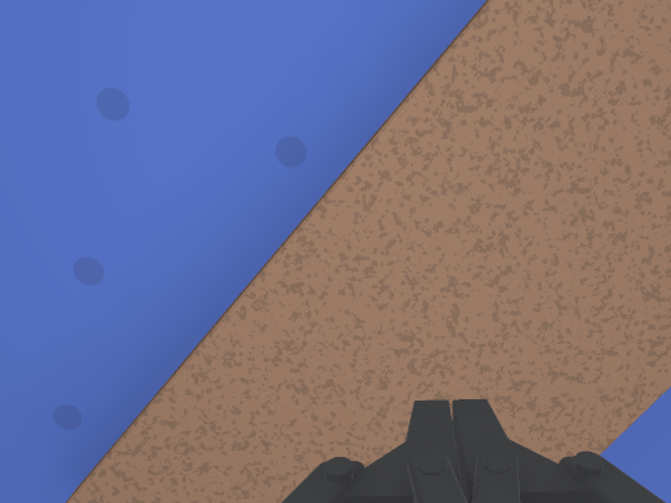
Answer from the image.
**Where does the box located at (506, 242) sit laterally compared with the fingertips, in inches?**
right by 0.8 in

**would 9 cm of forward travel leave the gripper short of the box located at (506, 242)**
nope

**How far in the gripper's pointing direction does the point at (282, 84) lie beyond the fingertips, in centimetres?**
7.0 cm

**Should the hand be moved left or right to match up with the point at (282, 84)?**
left

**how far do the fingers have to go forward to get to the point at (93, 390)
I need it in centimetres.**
6.3 cm

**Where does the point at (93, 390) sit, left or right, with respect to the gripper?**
left

